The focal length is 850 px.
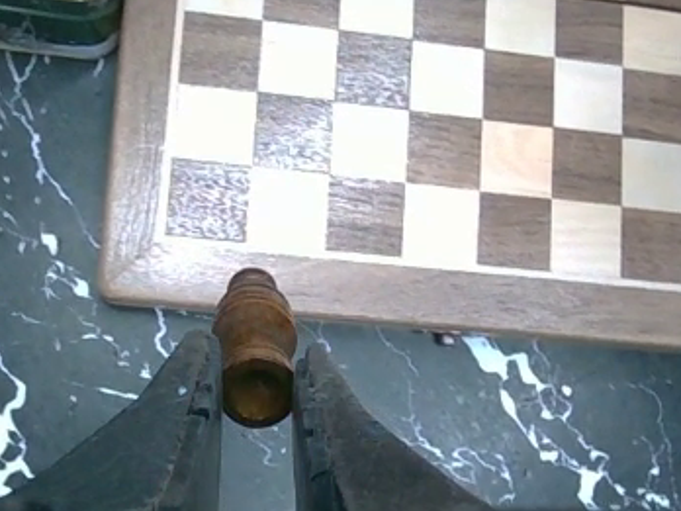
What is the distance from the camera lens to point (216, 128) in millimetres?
323

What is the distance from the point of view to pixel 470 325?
336 millimetres

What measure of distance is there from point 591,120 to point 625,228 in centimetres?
4.6

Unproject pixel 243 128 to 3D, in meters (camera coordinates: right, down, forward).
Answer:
(-0.038, -0.049, 0.326)

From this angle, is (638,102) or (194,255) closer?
(194,255)

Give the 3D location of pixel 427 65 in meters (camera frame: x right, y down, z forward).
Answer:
(0.034, -0.077, 0.346)

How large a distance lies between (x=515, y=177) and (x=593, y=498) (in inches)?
5.46

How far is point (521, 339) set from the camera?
1.200 ft

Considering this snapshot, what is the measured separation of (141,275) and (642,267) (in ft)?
0.661

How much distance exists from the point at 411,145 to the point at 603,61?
3.66 inches

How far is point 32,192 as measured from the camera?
0.329 meters

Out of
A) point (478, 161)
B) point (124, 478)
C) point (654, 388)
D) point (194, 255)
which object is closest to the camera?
point (124, 478)

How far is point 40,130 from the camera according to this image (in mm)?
333

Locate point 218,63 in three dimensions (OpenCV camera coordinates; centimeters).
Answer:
(-4.8, -7.4, 32.7)

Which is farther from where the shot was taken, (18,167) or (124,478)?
(18,167)

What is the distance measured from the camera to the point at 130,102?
12.49 inches

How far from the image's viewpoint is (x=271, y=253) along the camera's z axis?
1.055 ft

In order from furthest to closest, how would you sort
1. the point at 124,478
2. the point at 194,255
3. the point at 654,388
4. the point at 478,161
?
1. the point at 654,388
2. the point at 478,161
3. the point at 194,255
4. the point at 124,478

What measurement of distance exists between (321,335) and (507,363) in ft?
0.265

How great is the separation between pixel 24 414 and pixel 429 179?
18.2 cm

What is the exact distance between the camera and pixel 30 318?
1.057 feet

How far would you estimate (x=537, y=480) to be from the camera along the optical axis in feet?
1.177

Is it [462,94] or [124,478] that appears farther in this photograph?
[462,94]
